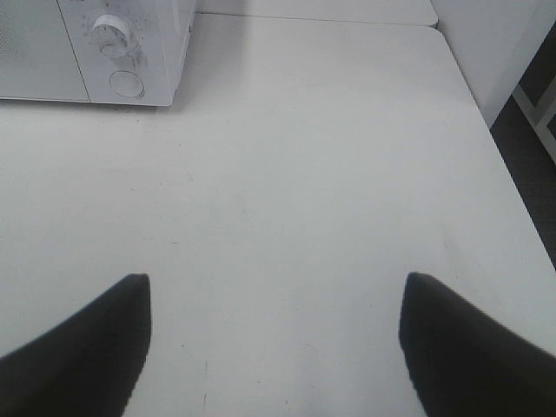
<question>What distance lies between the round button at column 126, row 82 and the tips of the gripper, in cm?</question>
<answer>about 42.6 cm</answer>
